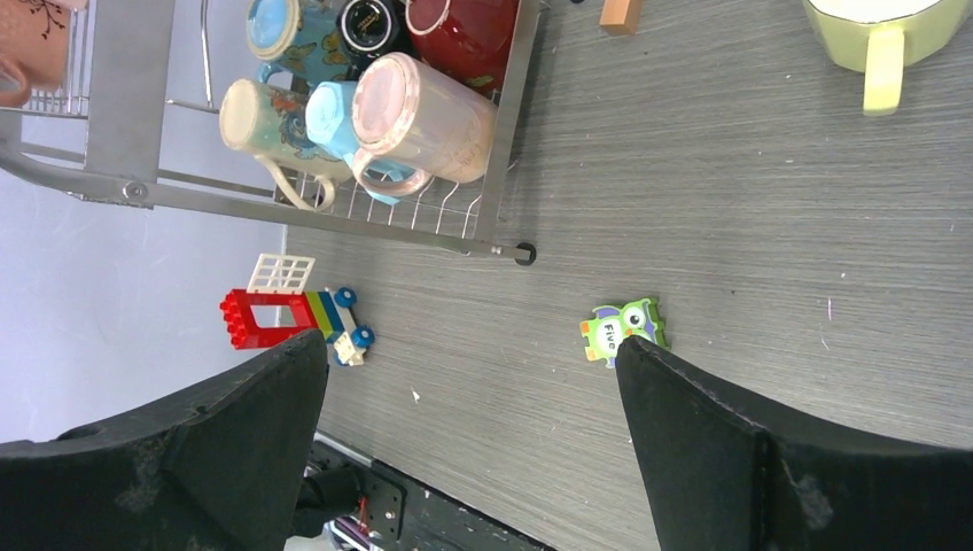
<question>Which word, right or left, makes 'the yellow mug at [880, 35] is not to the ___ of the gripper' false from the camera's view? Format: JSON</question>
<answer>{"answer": "right"}</answer>
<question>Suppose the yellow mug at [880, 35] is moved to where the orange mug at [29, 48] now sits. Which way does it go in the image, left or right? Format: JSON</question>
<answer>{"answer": "left"}</answer>
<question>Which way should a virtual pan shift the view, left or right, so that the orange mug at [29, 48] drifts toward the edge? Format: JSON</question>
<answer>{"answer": "right"}</answer>
